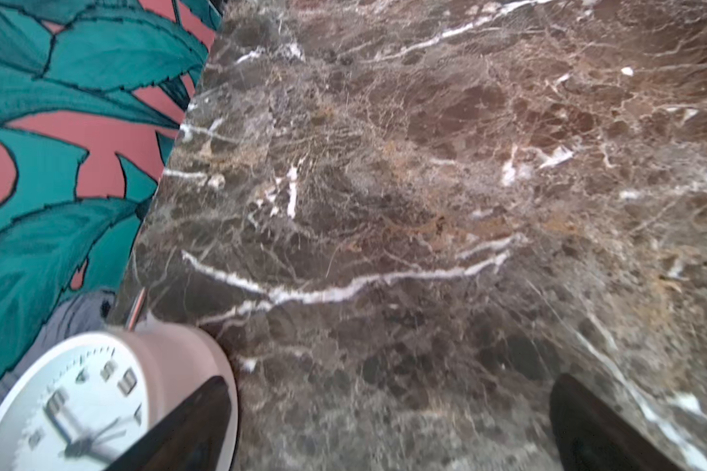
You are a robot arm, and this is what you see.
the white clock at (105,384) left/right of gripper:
Left.
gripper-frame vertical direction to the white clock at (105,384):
Down.
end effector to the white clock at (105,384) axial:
5.0 cm.
